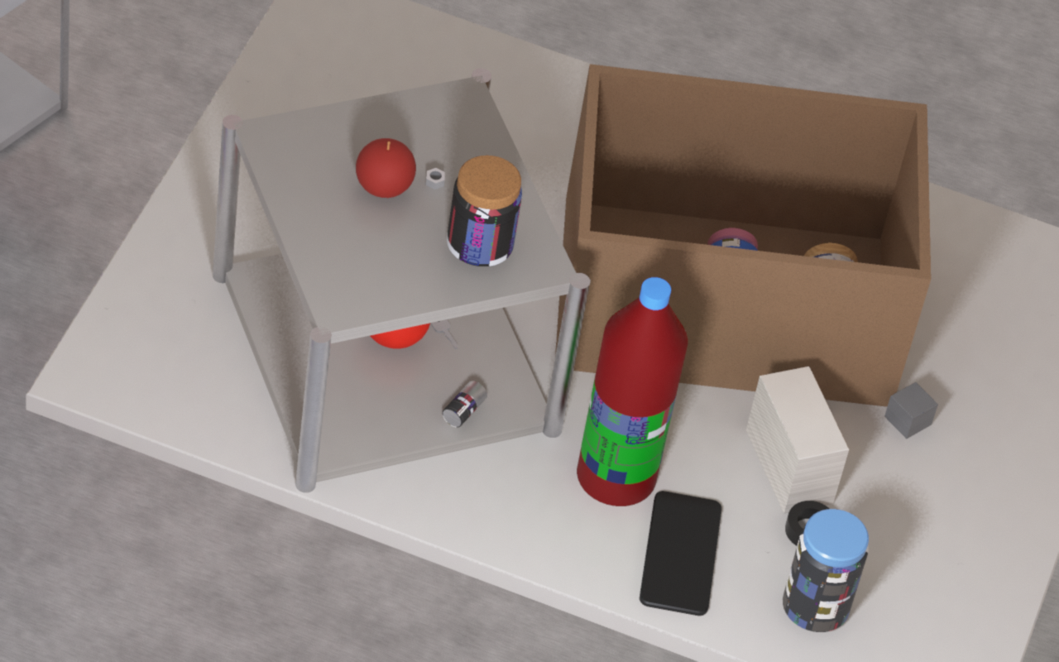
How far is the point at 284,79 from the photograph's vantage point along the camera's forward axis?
4.130m

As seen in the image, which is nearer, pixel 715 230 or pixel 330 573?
pixel 715 230

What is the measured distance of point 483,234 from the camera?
3.595m

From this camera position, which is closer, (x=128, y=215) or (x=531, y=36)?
(x=128, y=215)

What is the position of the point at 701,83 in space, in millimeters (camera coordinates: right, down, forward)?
(191, -274, 3892)

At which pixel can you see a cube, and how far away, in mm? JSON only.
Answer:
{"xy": [911, 410], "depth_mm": 3861}

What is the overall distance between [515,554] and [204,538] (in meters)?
1.004

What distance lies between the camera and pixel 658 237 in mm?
4031

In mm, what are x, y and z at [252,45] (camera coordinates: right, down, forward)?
(-329, -338, 4159)

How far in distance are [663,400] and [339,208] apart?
1.292 feet

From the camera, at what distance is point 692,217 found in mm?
4057

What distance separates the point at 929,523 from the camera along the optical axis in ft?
12.502

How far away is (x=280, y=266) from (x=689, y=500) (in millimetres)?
536

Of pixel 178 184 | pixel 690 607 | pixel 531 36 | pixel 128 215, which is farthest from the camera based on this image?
pixel 531 36

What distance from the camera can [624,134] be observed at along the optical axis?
12.987 feet

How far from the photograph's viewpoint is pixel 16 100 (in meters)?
5.079

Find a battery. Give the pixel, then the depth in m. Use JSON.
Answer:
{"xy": [464, 404], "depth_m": 3.790}

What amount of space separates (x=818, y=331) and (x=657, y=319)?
11.85 inches

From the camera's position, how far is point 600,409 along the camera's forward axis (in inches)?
144.88
